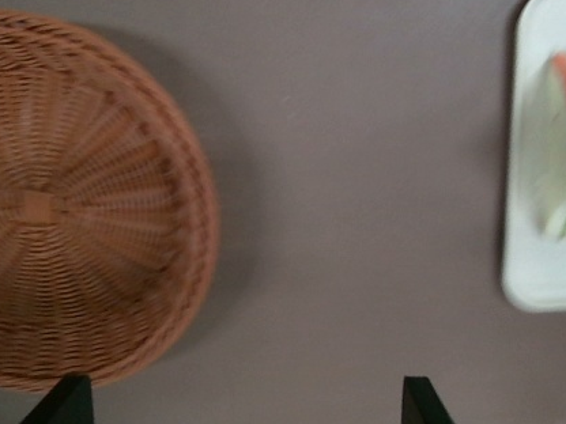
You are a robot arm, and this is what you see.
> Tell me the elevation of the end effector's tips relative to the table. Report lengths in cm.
The drop is 28.4 centimetres.
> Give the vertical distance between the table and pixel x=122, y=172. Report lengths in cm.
Its height is 1.6 centimetres.
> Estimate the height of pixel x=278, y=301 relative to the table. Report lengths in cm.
Its height is 0.0 centimetres.
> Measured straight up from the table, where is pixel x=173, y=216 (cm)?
Its height is 1.7 centimetres.
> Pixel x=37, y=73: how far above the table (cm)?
Its height is 1.6 centimetres.
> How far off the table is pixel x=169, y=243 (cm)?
It's 1.7 centimetres up.
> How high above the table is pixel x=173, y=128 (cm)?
Its height is 5.7 centimetres.
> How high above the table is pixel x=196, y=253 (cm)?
Its height is 5.2 centimetres.
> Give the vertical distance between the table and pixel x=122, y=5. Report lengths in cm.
Its height is 0.0 centimetres.
